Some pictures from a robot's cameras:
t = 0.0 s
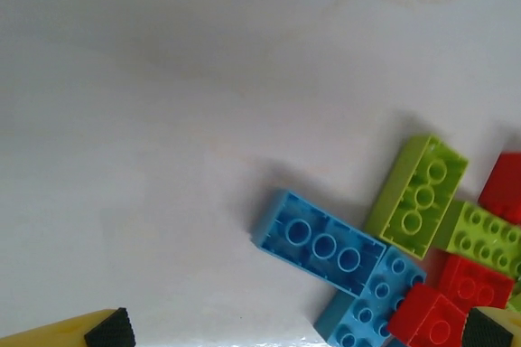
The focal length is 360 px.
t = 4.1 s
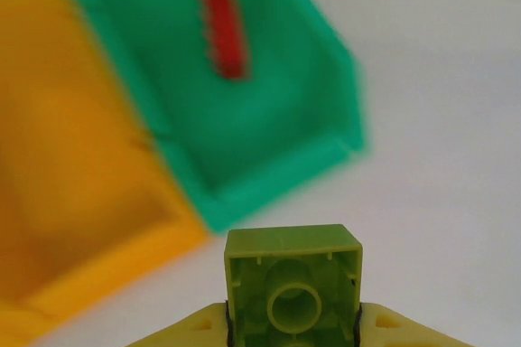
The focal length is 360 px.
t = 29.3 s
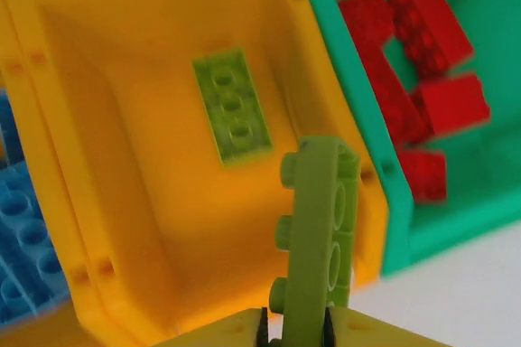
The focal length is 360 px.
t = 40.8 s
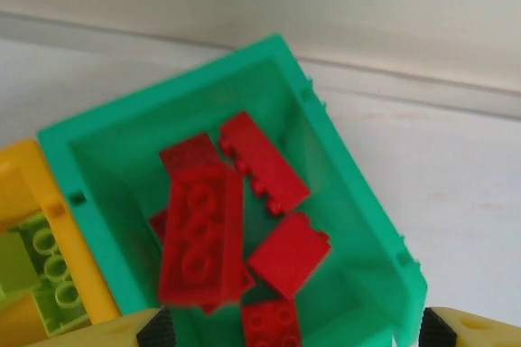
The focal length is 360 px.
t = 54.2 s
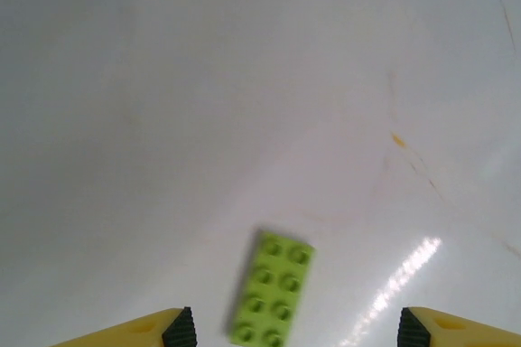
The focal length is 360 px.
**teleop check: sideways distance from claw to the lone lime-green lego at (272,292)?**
Left by 1.2 cm

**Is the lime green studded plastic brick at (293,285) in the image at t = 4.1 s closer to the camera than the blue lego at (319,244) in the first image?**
Yes

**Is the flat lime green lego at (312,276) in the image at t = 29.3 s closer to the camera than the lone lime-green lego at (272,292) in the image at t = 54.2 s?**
Yes

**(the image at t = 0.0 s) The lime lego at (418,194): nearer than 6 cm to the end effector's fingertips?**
No

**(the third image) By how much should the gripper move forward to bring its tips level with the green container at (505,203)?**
10.6 cm

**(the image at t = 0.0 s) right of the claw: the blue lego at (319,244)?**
Yes

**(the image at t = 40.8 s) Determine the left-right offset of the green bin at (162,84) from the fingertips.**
Left by 5.9 cm

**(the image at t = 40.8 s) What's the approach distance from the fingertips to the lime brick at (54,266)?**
8.5 cm

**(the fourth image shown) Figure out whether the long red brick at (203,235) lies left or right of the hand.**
Left

